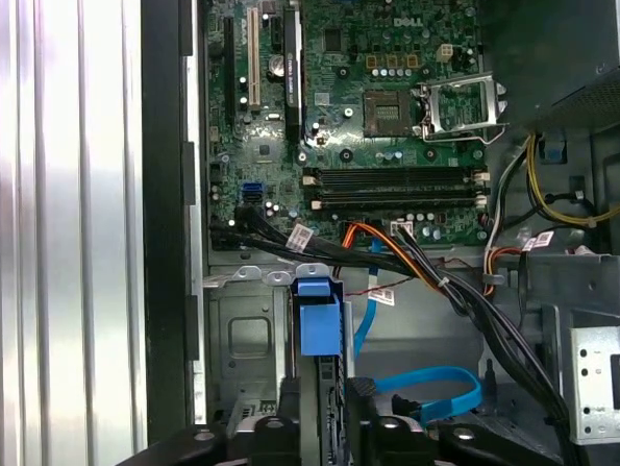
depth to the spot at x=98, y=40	0.38m.
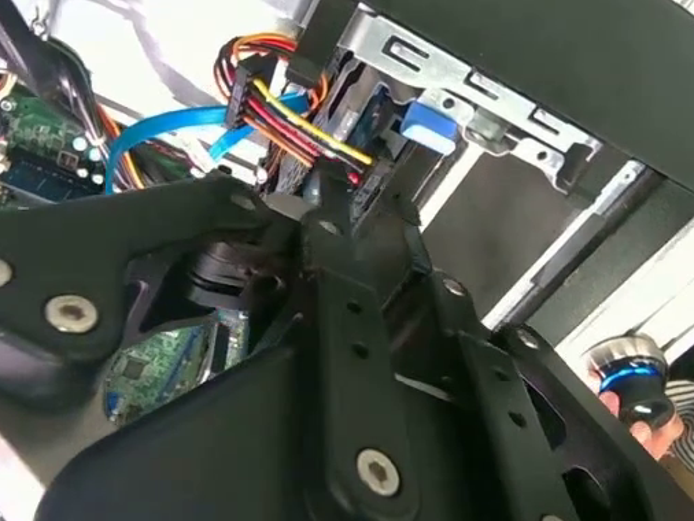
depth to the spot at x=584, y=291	0.18m.
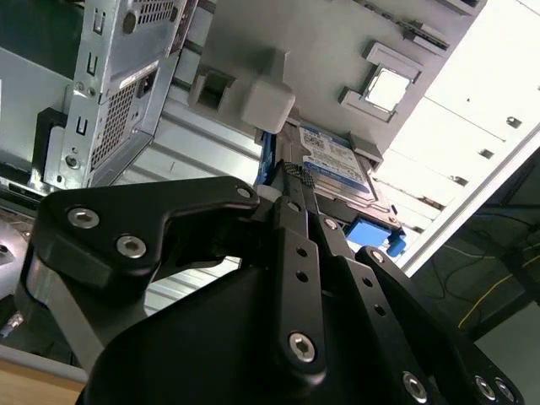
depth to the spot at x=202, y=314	0.07m.
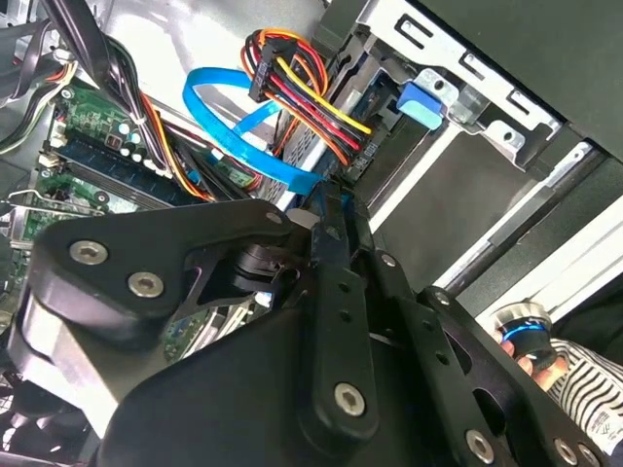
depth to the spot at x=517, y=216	0.16m.
